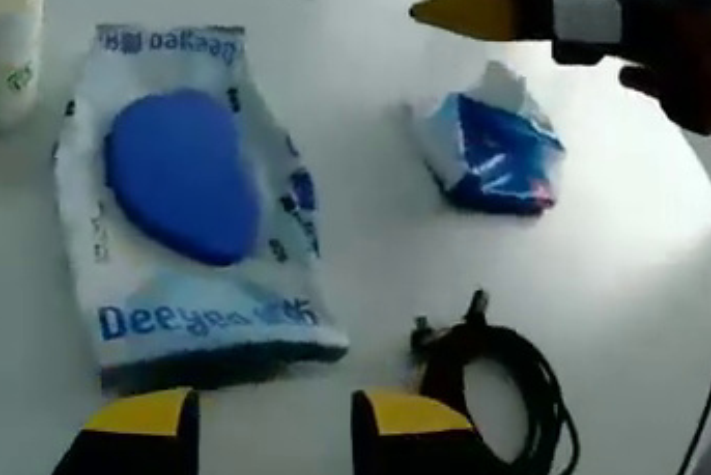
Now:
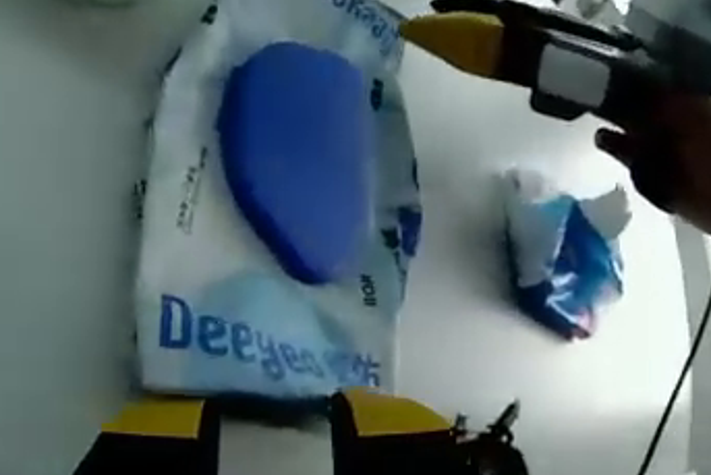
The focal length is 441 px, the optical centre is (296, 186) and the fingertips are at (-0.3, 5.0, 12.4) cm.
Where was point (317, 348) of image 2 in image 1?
[245, 308]
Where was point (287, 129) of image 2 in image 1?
[164, 162]
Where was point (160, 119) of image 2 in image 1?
[61, 197]
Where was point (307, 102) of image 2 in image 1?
[175, 134]
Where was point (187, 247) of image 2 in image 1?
[109, 273]
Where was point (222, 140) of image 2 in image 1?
[114, 191]
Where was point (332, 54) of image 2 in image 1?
[183, 89]
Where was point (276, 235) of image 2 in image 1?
[184, 241]
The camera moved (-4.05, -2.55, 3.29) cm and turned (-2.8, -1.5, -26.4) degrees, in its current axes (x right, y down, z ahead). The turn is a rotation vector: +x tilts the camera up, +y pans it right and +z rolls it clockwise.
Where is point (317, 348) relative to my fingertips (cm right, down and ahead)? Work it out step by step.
Match in image 1: (245, 308)
Lens distortion: small
Without the rotation = (245, 308) rotated by (2.8, 1.5, 26.4) degrees = (213, 253)
Disparity in x = 213 - 317 = -104 px
Pixels from centre = 213 - 296 = -83 px
Depth = (focal length * move right - pixels from centre * move ahead) / disparity = (441 * (-4.05) - (-83) * 3.29) / (-104) = (-1786.05 - (-273.07)) / (-104) = -1512.98 / (-104) = 14.5 cm
Right of the camera ≈ 0.7 cm
Down from the camera ≈ 5.6 cm
From the fingertips = (right, down, depth) - fingertips = (0.7, 5.6, 14.5) - (-0.3, 5.0, 12.4) = (1.0, 0.6, 2.1) cm
Between the fingers? no
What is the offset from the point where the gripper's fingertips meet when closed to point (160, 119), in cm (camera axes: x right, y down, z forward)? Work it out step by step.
Match in image 1: (61, 197)
Lens distortion: too large to triangulate
Estimated depth ≈ 14.3 cm
Right of the camera ≈ -4.6 cm
Down from the camera ≈ -2.3 cm
From the fingertips = (right, down, depth) - fingertips = (-4.6, -2.3, 14.3) - (-0.3, 5.0, 12.4) = (-4.3, -7.3, 1.9) cm
Between the fingers? no
